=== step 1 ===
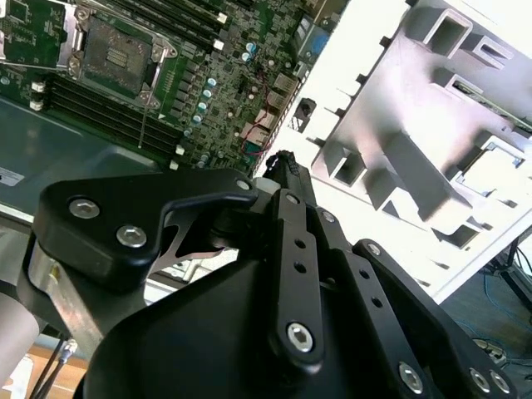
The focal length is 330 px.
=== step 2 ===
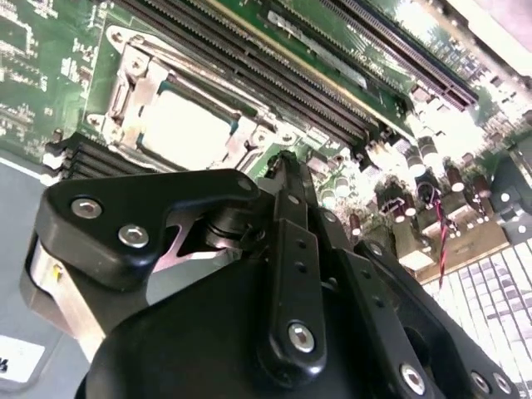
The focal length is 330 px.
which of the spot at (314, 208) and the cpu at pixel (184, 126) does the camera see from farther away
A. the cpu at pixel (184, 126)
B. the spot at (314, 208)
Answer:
A
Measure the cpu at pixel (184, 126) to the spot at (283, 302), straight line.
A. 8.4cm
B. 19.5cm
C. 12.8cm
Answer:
C
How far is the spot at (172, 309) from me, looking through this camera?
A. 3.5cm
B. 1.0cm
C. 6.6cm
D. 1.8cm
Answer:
C
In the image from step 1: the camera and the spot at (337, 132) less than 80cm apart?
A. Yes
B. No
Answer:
A
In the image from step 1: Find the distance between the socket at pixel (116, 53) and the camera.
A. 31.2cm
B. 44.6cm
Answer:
A
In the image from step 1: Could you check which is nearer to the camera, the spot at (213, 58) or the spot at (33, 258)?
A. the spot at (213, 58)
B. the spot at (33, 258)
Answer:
B
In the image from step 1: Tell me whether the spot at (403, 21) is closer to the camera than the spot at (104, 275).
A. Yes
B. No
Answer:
B
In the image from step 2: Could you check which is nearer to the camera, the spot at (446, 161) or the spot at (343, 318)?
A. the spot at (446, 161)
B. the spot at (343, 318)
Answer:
B
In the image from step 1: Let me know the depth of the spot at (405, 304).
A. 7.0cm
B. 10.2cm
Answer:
B
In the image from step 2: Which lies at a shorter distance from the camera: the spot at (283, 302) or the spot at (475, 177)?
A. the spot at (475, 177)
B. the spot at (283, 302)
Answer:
B
